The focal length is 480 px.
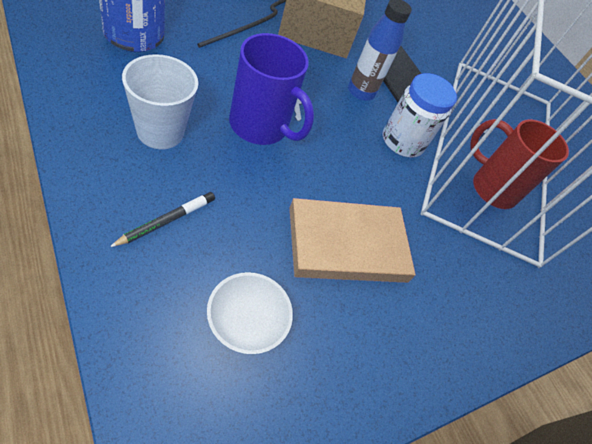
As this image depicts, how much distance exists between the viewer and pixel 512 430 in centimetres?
111.3

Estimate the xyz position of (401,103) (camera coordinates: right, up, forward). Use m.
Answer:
(0.130, 0.146, 0.591)

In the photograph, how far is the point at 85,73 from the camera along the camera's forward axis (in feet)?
1.910

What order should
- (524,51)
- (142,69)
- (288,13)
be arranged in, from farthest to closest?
(524,51) → (288,13) → (142,69)

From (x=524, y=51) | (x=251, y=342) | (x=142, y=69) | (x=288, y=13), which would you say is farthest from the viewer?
(x=524, y=51)

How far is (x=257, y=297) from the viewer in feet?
1.537

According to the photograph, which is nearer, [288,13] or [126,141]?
[126,141]

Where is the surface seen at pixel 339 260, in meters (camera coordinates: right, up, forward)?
(0.045, -0.040, 0.499)

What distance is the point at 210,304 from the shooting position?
433mm

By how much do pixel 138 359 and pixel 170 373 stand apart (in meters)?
0.031

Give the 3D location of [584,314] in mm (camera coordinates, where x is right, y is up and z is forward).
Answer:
(339, -109, 563)

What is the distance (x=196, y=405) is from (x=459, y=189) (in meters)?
0.421

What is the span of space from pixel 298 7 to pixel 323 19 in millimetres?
39

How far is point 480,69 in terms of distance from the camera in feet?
2.044

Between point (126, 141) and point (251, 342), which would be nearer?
point (251, 342)

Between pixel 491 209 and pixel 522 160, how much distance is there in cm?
8.2

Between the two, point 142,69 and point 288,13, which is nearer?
point 142,69

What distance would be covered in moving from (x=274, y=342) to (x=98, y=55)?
42.8 cm

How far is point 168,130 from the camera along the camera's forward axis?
1.701ft

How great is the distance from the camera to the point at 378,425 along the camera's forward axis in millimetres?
436

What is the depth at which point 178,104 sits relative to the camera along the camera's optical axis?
1.593 feet

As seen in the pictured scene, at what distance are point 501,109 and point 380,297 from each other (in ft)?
1.369

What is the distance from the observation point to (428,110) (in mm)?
566
